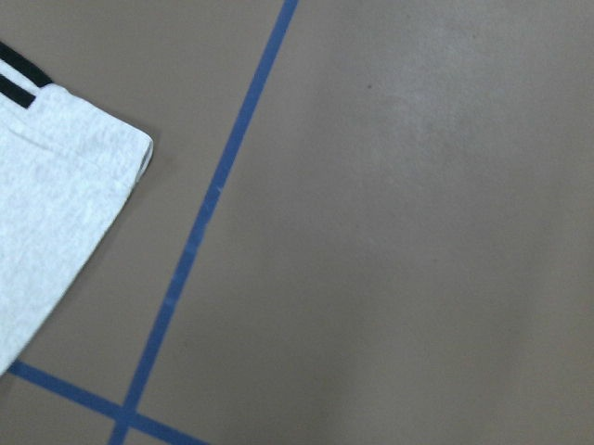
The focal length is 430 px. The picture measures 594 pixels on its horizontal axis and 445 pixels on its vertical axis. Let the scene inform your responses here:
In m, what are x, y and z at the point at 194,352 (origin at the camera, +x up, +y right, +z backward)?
(-0.087, -0.068, -0.283)

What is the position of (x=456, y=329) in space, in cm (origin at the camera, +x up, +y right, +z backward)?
(-7.0, 10.2, -27.8)

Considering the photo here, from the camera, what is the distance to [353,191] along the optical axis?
29.4 cm

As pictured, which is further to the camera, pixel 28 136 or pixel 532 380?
pixel 28 136

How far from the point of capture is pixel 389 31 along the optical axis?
31.1 cm

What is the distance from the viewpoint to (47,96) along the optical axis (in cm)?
31.2

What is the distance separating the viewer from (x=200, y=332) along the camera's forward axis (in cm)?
28.4

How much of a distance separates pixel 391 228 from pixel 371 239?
0.015m

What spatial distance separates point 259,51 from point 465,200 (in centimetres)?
18.1

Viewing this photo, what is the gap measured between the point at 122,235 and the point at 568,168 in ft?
1.012

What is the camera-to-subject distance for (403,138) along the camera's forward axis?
0.979ft

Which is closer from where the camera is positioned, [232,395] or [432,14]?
[232,395]

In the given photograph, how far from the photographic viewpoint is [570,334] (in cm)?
27.4

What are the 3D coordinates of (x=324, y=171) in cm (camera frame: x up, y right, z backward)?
(3.4, 1.8, -29.8)

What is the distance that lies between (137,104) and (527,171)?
10.94 inches

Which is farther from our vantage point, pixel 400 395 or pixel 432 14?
pixel 432 14

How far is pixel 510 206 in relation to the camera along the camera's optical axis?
0.945 ft

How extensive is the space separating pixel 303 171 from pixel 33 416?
241 mm

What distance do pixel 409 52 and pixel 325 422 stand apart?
260 millimetres

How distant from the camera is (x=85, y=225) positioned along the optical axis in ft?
0.975

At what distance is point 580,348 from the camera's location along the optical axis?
27.2cm
